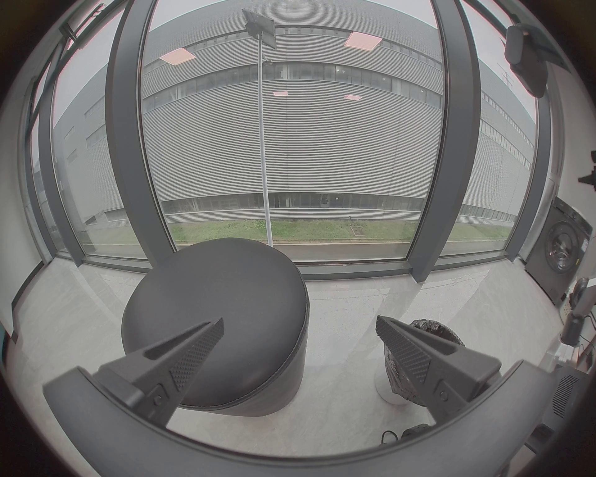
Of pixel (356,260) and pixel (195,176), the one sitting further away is pixel (356,260).
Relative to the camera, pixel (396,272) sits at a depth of 33 inches.
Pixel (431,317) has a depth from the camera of 24 inches.
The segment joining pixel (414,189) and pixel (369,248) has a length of 15 inches.
